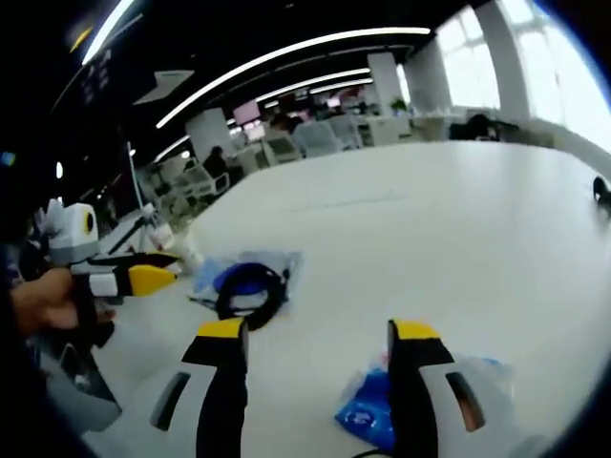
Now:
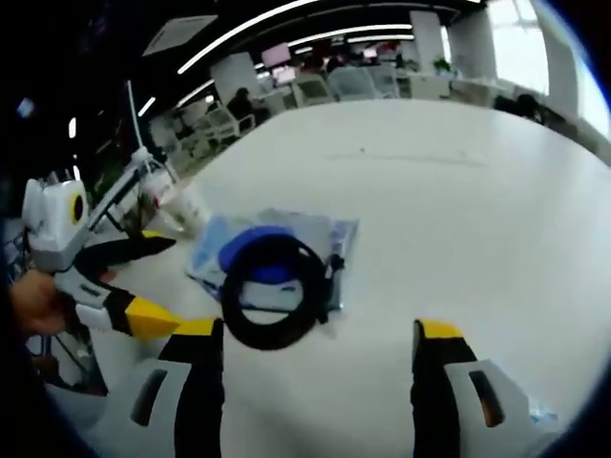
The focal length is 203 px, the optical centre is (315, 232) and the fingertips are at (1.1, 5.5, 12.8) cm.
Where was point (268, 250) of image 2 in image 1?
[246, 274]
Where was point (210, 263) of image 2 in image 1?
[207, 289]
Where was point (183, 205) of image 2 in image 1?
[183, 250]
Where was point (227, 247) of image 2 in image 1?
[218, 277]
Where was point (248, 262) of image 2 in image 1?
[233, 284]
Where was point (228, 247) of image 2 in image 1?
[219, 277]
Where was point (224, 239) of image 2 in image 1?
[216, 273]
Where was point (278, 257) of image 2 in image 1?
[252, 278]
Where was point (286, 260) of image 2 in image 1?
[258, 279]
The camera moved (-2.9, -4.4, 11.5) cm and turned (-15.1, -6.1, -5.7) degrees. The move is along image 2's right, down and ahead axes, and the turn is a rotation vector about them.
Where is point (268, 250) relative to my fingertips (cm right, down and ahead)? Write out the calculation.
Match in image 1: (246, 274)
Lens distortion: too large to triangulate
Estimated depth ≈ 20.2 cm
Right of the camera = (x - centre x) * depth / focal length = (268 - 315) * 20.2 / 203 = -4.7 cm
Down from the camera = (y - centre y) * depth / focal length = (250 - 232) * 20.2 / 203 = 1.8 cm
From the fingertips = (right, down, depth) - fingertips = (-4.7, 1.8, 20.2) - (1.1, 5.5, 12.8) = (-5.8, -3.7, 7.4) cm
Would the fingertips close on that exact spot? no
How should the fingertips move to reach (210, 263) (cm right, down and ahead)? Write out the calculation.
Match in image 1: (207, 289)
Lens distortion: too large to triangulate
Estimated depth ≈ 23.3 cm
Right of the camera ≈ -13.4 cm
Down from the camera ≈ 4.0 cm
From the fingertips = (right, down, depth) - fingertips = (-13.4, 4.0, 23.3) - (1.1, 5.5, 12.8) = (-14.5, -1.5, 10.5) cm
Would the fingertips close on that exact spot? no
